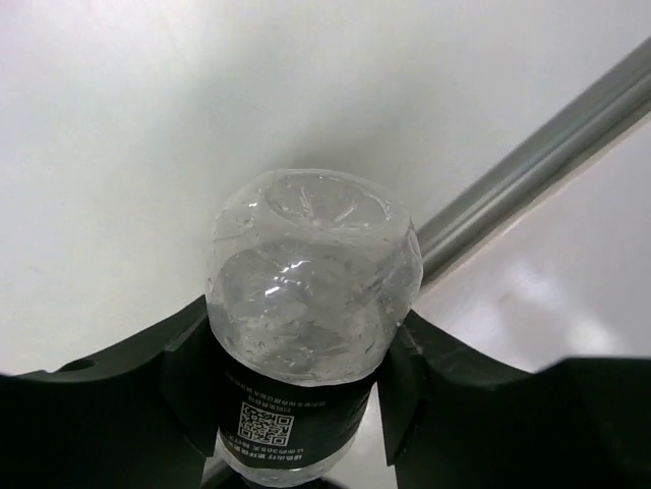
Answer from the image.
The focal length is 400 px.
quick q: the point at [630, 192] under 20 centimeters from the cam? no
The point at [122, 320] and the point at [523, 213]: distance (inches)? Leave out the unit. 9.6
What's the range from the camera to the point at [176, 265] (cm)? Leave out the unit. 22.0
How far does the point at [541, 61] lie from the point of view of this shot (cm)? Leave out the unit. 20.0
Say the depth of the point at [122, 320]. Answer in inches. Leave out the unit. 9.1
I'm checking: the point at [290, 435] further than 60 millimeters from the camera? yes
